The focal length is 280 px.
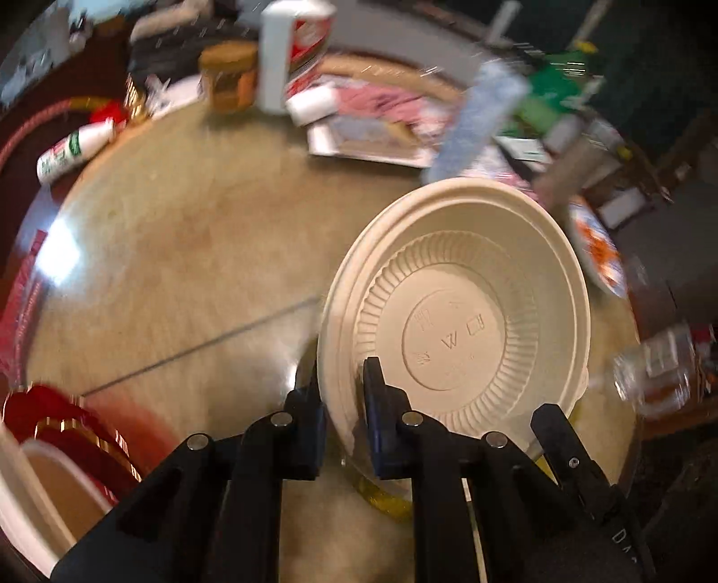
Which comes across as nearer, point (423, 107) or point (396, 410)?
point (396, 410)

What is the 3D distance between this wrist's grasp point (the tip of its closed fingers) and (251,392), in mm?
99

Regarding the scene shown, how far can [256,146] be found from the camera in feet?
0.943

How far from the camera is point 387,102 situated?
310 millimetres

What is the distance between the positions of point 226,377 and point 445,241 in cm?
17.5

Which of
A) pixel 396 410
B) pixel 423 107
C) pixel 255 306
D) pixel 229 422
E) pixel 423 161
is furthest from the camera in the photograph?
pixel 423 107

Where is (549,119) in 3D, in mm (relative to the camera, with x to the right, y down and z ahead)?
(428, -366, 374)

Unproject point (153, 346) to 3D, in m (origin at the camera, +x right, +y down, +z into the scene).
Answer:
(-0.154, 0.042, 0.181)

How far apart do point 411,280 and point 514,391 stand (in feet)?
0.278

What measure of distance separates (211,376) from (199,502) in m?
0.156

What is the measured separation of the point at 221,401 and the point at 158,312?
0.296 feet

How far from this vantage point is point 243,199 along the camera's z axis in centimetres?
25.3

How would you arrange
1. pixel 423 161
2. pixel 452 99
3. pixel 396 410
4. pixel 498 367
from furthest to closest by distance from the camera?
1. pixel 452 99
2. pixel 423 161
3. pixel 498 367
4. pixel 396 410

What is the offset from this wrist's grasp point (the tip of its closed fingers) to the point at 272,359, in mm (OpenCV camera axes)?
(-56, 15, 72)

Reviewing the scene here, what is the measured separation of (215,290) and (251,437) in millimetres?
172

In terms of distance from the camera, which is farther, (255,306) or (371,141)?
(371,141)

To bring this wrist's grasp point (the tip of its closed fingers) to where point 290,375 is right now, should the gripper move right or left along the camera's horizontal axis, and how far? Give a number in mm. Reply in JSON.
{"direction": "left", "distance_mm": 42}

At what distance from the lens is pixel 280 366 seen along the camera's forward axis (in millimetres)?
202

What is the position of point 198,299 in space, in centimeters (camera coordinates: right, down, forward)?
(-12.2, 0.5, 20.6)

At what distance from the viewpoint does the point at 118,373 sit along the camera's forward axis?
6.40 inches

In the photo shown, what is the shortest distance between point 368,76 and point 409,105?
0.204 m

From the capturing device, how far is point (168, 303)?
0.647 ft

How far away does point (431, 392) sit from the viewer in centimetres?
12.8

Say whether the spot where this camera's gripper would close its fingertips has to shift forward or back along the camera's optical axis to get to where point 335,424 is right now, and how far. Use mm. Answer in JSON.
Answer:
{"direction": "back", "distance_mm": 46}

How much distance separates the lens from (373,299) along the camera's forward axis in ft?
0.408

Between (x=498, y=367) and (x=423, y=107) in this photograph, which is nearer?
(x=498, y=367)

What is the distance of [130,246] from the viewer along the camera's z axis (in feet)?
0.674
